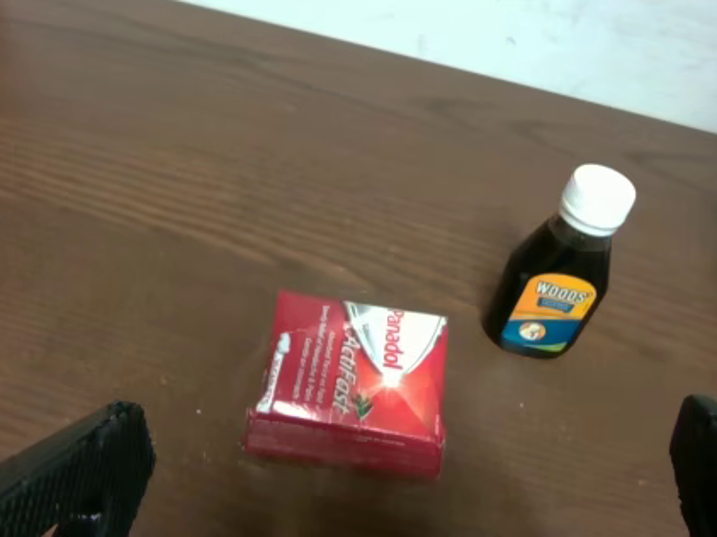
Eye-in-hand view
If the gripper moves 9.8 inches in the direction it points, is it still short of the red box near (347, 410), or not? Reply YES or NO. NO
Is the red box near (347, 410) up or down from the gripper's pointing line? In the tool frame, pointing straight at the red box near (347, 410) requires the gripper to move down.
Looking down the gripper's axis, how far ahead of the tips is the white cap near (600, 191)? Around 6.4 inches forward.
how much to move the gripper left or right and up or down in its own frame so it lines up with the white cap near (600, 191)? It's 3.6 inches to the right and 0.8 inches down in the gripper's frame.
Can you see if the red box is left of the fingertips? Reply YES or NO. YES
